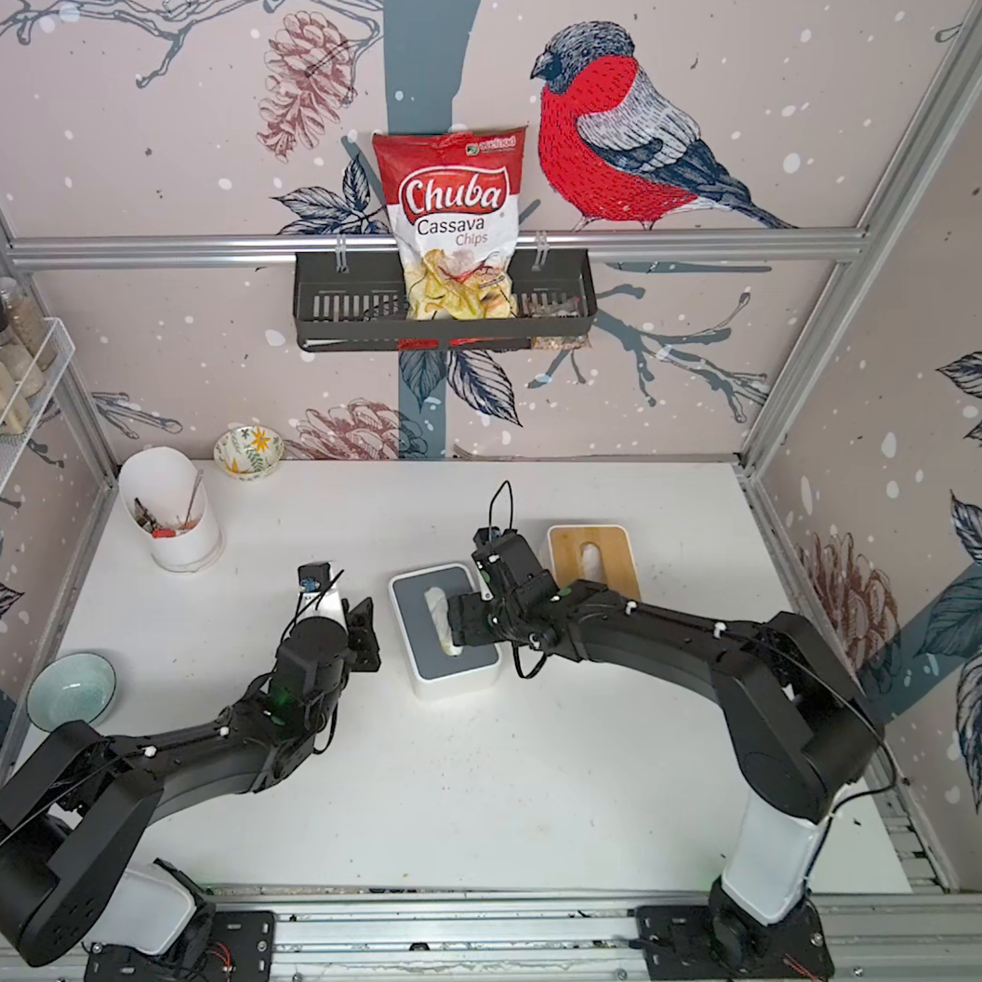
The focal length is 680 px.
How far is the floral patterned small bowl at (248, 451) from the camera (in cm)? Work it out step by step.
Edge pixels: (212, 451), (284, 451)
Physical size ~ 12.5 cm
Size in pixels = 284 - 212 = 72 px
Depth = focal length * physical size / size in pixels = 680 * 12.5 / 72 = 118.1 cm
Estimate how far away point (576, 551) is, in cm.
98.3
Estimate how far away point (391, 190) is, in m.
0.814
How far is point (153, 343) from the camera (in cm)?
108.3
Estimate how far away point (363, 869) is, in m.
0.798
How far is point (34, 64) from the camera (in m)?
0.775
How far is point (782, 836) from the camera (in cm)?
55.2
